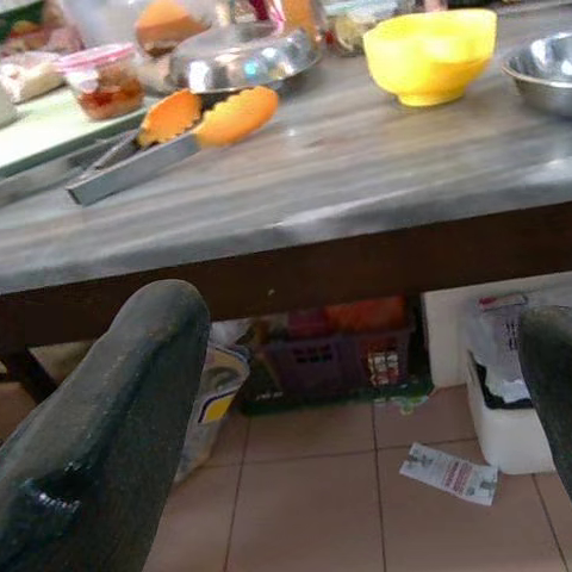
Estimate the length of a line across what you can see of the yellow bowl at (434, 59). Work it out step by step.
True size ≈ 9.5 cm
Edges: (367, 66), (493, 53)
Apparent size = √((493 − 367)² + (66 − 53)²) = 127 px
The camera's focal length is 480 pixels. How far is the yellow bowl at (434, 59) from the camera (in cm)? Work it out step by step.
Depth = focal length × true size / apparent size = 480 × 9.5 / 127 = 35.9 cm
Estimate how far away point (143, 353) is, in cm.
7.1
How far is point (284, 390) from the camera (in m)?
1.043
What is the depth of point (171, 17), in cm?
59.7
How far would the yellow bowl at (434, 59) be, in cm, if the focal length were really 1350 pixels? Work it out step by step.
Depth = focal length × true size / apparent size = 1350 × 9.5 / 127 = 101.0 cm
